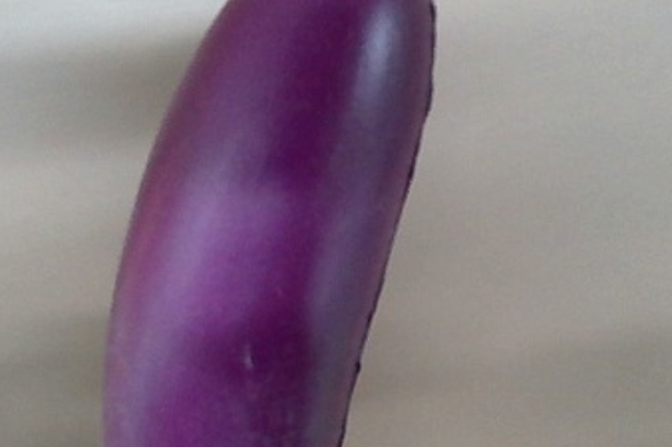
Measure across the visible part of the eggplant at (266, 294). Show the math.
True size ≈ 3.5 cm
Edges: (121, 259), (368, 320)
Size in pixels = √((368 − 121)² + (320 − 259)²) = 254 px
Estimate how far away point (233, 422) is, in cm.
10.1
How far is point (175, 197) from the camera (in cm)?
9.8
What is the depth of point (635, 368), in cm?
27.0
